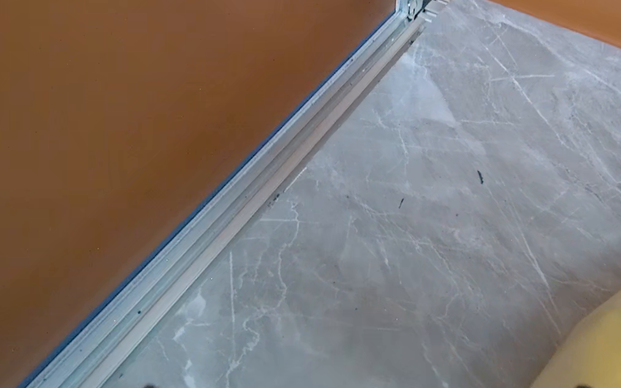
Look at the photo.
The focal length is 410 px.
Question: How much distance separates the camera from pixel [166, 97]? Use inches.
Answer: 10.8 in

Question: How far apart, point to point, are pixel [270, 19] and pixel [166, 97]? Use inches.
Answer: 4.0 in

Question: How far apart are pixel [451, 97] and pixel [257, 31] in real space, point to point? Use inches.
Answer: 6.8 in

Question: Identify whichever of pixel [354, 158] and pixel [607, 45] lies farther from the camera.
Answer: pixel [607, 45]

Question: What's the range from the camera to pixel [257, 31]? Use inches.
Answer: 12.4 in

